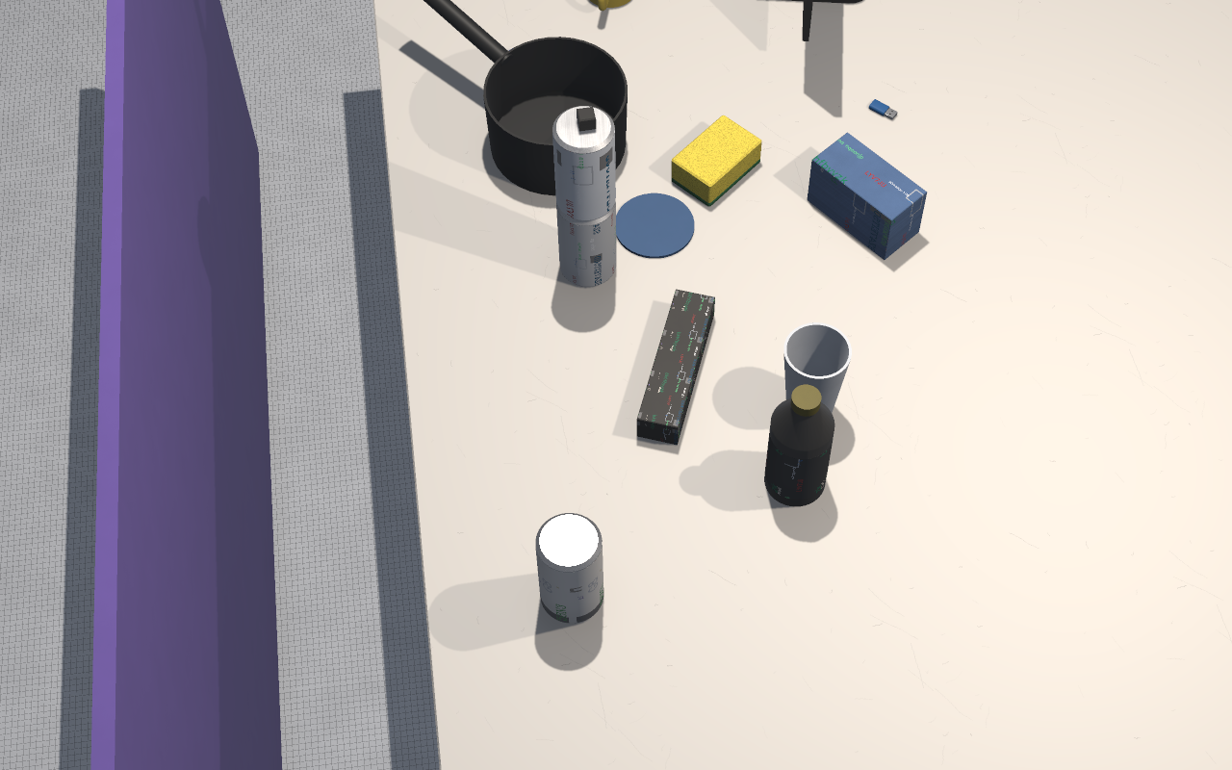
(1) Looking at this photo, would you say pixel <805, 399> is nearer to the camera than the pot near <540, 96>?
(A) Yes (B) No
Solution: A
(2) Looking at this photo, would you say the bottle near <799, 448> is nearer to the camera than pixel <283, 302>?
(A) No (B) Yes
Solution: B
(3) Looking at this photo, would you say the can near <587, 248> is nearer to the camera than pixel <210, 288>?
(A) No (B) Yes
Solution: B
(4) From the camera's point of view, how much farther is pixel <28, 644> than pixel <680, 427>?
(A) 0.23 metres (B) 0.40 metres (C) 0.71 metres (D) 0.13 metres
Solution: C
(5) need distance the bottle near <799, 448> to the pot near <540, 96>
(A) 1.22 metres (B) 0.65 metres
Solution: B
